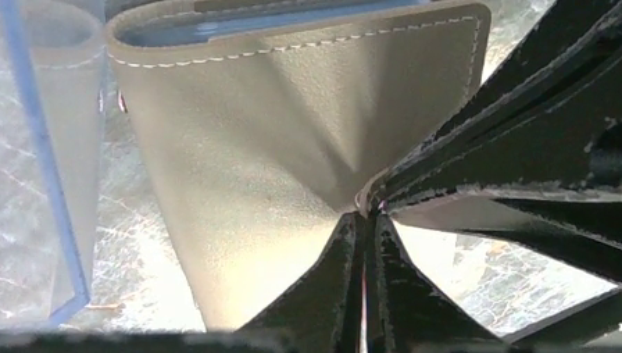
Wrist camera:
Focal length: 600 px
how far away is the surface at (249, 45) from the surface at (49, 234)
In inches, please.
3.2
what depth is the surface at (472, 246) at
In inches, please.
7.9
So which is further, the surface at (140, 295) or the surface at (231, 204)?
surface at (140, 295)
Check if the surface at (249, 45) is closer to camera than the surface at (413, 312).
Nope.
Which is the more distant of the surface at (49, 234) and the surface at (274, 2)?
surface at (49, 234)
distance the surface at (413, 312) and the surface at (472, 246)
In inches, please.
4.7
